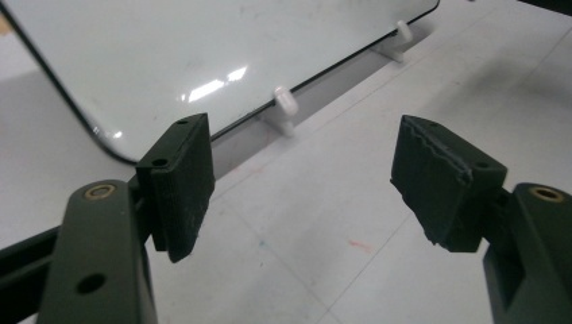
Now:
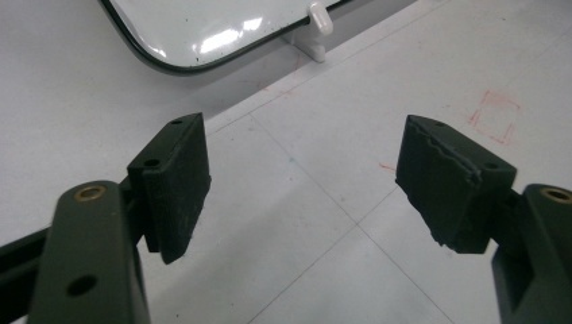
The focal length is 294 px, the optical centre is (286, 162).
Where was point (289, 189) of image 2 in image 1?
[260, 276]
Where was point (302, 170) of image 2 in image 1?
[274, 254]
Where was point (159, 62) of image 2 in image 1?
[128, 160]
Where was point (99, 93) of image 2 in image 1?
[71, 184]
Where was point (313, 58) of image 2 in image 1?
[282, 134]
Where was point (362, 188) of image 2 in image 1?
[334, 269]
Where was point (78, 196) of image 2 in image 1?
on the gripper
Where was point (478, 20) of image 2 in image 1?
[435, 86]
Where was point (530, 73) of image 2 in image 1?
[487, 134]
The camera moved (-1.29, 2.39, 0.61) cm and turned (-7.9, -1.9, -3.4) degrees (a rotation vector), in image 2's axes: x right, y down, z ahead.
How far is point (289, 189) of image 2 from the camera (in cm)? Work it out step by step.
Match in image 1: (260, 276)
Lens distortion: small
Without the rotation = (260, 276) rotated by (7.9, 1.9, 3.4) degrees = (265, 230)
Disparity in y = 230 - 189 = 41 px
Pixels from centre = 230 - 162 = 68 px
Depth = (focal length · move down - pixels from centre · move ahead) / disparity = (294 · 2.39 - 68 · 0.61) / 41 = (702.66 - 41.48) / 41 = 661.18 / 41 = 16.1 cm
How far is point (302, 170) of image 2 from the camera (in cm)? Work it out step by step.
Match in image 1: (274, 254)
Lens distortion: small
Without the rotation = (274, 254) rotated by (7.9, 1.9, 3.4) degrees = (280, 210)
Disparity in y = 210 - 170 = 40 px
Pixels from centre = 210 - 162 = 48 px
Depth = (focal length · move down - pixels from centre · move ahead) / disparity = (294 · 2.39 - 48 · 0.61) / 40 = (702.66 - 29.28) / 40 = 673.38 / 40 = 16.8 cm
